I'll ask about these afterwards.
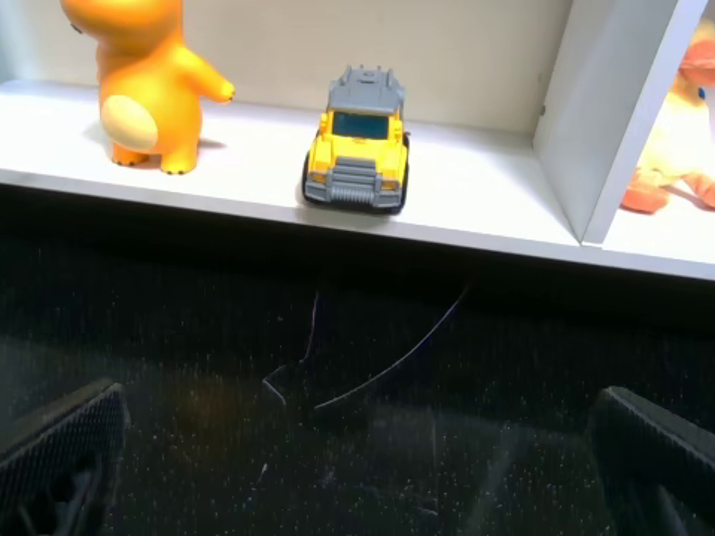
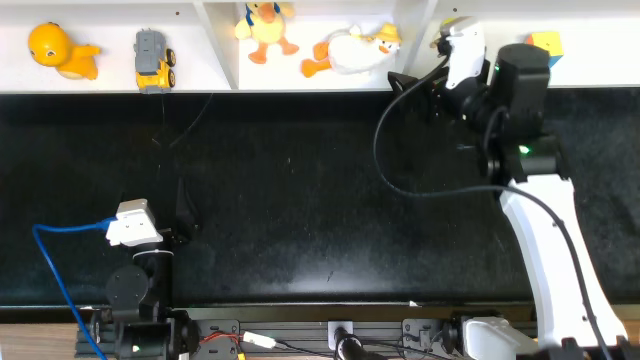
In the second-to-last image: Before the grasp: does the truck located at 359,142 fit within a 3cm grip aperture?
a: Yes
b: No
b
